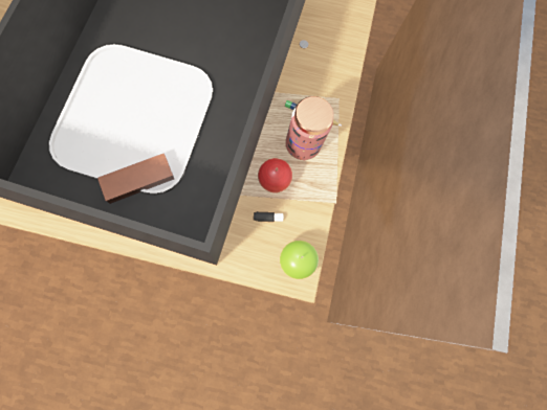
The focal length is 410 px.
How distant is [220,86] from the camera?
0.776m

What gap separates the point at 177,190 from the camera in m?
0.720

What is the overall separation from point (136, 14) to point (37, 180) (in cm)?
37.4

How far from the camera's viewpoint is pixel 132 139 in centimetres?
73.4

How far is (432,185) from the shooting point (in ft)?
2.904

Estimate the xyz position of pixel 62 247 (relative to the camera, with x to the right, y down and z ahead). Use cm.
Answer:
(-81.4, 16.3, 157.4)

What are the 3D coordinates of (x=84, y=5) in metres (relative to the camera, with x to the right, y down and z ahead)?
(-0.356, -0.376, 0.763)

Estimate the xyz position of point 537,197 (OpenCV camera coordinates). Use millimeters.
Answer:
(1116, -34, 1776)

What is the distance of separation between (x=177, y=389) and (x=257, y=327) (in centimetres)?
35.5

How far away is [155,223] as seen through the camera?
704mm

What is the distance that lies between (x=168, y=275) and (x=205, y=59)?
1004mm

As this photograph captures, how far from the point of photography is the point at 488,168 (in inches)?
26.35

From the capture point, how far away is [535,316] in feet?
5.419

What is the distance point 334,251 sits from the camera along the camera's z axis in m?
1.652

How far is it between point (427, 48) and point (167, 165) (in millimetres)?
857

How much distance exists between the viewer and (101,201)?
70.6 cm
